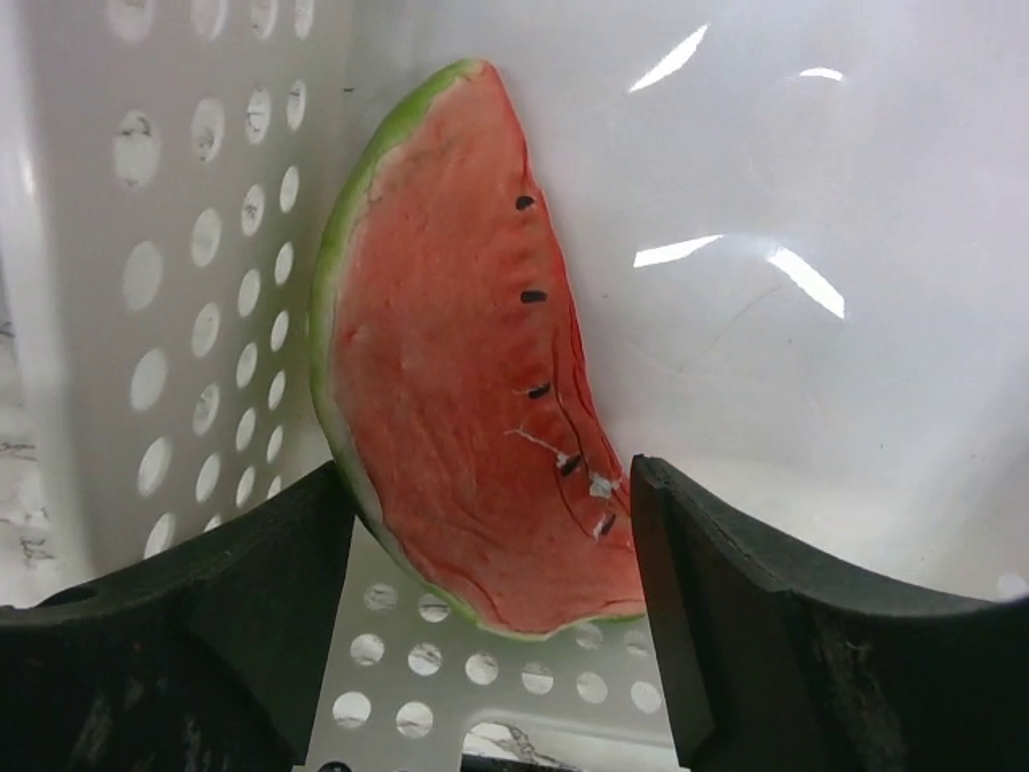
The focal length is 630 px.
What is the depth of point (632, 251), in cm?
14.3
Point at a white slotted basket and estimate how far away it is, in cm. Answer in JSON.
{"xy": [180, 137], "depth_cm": 7.4}
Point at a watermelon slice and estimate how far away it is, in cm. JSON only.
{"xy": [476, 459], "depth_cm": 13.0}
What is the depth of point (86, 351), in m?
0.067
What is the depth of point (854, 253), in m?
0.142
